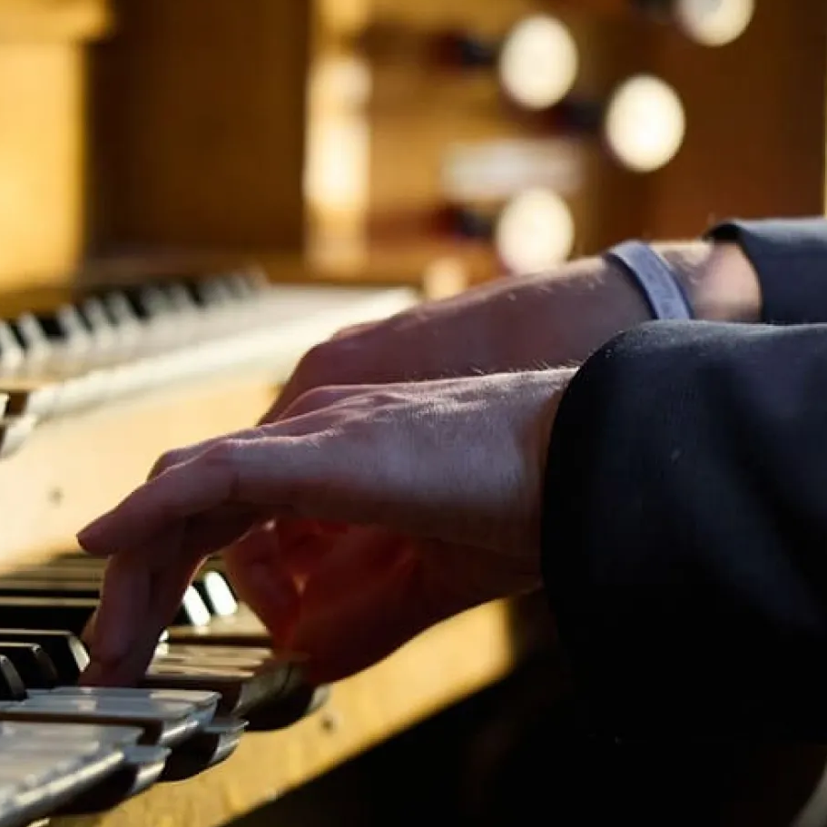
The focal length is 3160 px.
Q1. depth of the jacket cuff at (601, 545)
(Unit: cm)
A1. 119.9 centimetres

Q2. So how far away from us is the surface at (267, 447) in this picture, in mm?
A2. 1233 millimetres

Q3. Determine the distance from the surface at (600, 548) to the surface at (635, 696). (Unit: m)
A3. 0.062 metres

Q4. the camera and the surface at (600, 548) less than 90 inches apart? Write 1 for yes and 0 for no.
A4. 1

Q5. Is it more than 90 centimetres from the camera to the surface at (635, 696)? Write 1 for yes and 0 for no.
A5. 1

